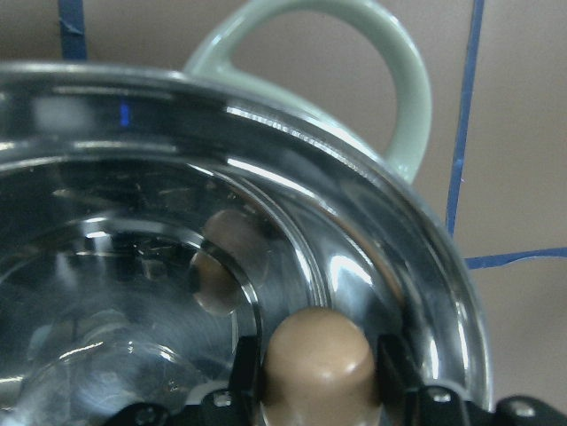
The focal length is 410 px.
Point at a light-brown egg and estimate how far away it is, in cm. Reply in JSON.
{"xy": [320, 370], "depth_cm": 13.2}
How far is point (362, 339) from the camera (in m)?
0.142
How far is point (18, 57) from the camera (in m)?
0.177
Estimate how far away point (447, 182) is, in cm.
28.5
